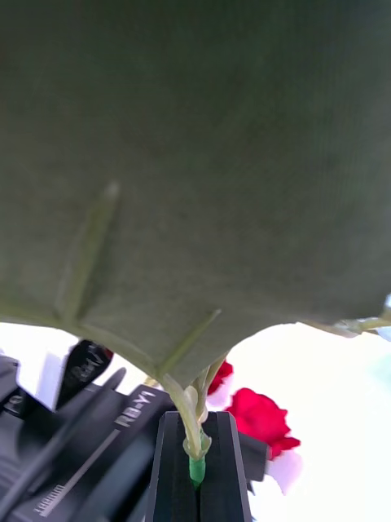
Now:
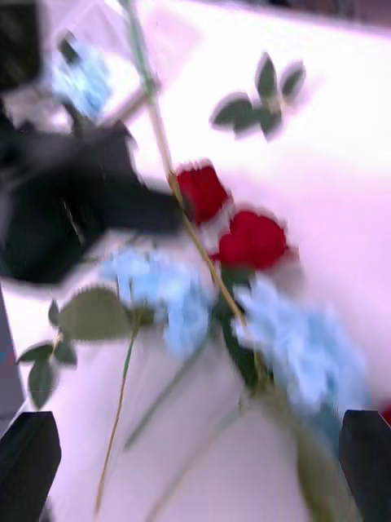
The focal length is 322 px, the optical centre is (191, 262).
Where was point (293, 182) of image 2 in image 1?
[291, 360]
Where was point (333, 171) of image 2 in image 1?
[329, 354]
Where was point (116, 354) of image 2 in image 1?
out of view
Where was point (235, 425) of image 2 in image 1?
out of view
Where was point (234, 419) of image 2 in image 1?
out of view
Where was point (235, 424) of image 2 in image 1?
out of view
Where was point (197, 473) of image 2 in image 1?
out of view
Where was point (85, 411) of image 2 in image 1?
out of view
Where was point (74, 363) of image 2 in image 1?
out of view
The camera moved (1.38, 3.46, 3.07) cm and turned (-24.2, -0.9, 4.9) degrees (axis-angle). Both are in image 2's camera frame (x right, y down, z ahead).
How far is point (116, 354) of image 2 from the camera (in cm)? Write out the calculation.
In image 1: out of view, so can't triangulate
Depth: about 43.8 cm
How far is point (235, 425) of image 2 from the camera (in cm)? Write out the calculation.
In image 1: out of view, so can't triangulate
Depth: about 32.3 cm
